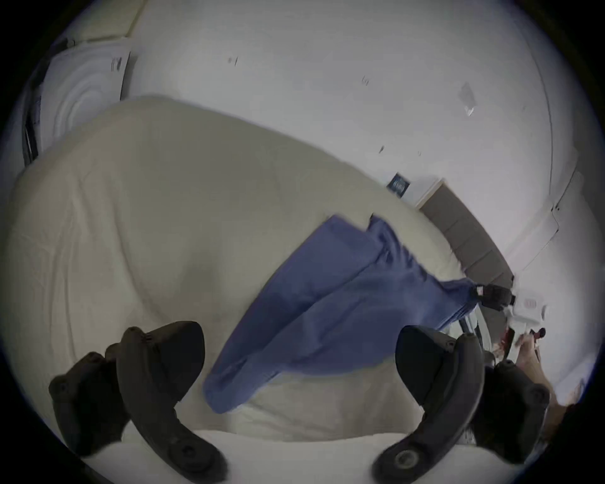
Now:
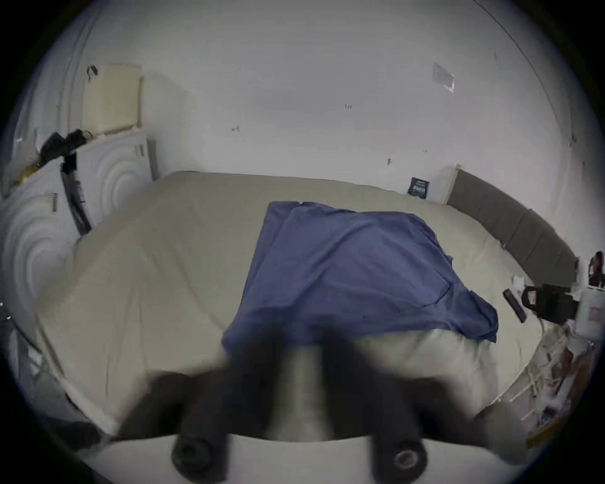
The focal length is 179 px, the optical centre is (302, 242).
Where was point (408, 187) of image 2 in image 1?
[390, 181]
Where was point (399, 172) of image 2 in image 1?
[386, 162]
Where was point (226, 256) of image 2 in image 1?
[186, 216]
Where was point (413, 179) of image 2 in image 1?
[397, 175]
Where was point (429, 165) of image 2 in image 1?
[417, 168]
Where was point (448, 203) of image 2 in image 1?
[421, 209]
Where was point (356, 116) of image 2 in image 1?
[368, 94]
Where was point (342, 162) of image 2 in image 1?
[335, 132]
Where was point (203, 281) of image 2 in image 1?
[148, 254]
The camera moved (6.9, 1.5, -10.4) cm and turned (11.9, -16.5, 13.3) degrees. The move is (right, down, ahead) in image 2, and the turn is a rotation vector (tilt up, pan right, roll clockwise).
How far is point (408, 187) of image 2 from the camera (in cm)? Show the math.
In image 1: (390, 181)
Lens distortion: too large to triangulate
Estimated depth: about 111.0 cm
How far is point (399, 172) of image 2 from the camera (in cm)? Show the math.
In image 1: (386, 162)
Lens distortion: too large to triangulate
Estimated depth: about 104.8 cm
